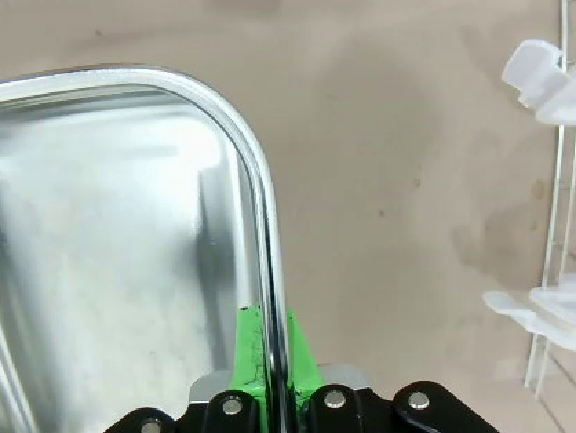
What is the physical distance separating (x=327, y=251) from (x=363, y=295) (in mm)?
35

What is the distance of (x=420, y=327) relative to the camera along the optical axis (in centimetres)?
29.1

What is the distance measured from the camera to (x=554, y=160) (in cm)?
26.4

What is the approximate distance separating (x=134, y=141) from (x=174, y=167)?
0.025m

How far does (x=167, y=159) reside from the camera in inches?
10.02

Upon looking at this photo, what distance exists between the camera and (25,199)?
0.849 feet

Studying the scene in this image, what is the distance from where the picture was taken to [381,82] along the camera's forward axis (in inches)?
9.93

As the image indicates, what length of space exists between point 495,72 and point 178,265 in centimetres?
20.5

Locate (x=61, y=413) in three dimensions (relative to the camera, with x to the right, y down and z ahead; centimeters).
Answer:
(-15.9, 13.6, 30.7)

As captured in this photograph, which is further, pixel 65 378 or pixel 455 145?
pixel 65 378

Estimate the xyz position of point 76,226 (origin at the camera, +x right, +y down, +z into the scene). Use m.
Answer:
(-0.119, 0.005, 0.265)

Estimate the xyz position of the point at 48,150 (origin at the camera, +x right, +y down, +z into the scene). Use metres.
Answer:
(-0.131, -0.037, 0.252)

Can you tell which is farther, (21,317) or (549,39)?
(21,317)

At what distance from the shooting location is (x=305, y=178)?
0.873ft

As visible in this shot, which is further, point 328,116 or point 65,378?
point 65,378

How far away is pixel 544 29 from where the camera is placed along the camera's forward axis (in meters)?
0.243

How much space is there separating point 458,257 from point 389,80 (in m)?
0.109

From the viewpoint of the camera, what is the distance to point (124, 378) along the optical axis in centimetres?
29.7

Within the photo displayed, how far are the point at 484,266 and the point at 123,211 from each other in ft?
0.688

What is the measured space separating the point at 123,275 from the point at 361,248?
0.448ft

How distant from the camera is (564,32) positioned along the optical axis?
24.2cm
